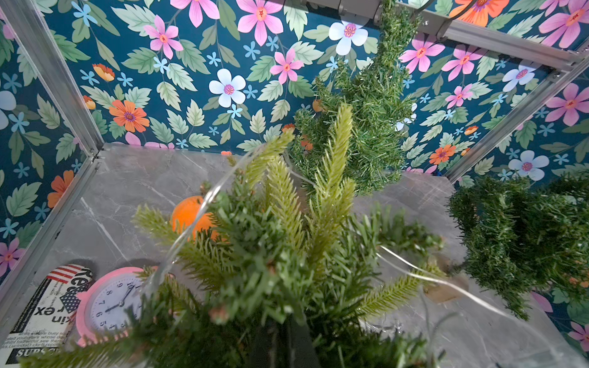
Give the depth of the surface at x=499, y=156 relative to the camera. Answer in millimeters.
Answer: approximately 727 mm
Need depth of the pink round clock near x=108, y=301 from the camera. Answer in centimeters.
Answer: approximately 32.3 cm
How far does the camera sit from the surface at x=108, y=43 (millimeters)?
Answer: approximately 408 mm
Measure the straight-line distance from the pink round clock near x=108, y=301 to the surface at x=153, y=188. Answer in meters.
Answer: approximately 0.243 m
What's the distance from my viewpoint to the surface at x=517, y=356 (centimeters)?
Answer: approximately 47.0 cm
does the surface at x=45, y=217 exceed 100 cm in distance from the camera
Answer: no
